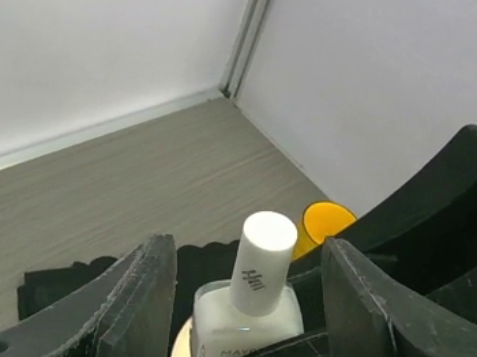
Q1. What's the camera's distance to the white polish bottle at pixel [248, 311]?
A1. 167 millimeters

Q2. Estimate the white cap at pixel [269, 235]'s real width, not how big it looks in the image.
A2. 15 millimeters

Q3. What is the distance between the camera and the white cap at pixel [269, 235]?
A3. 152 millimeters

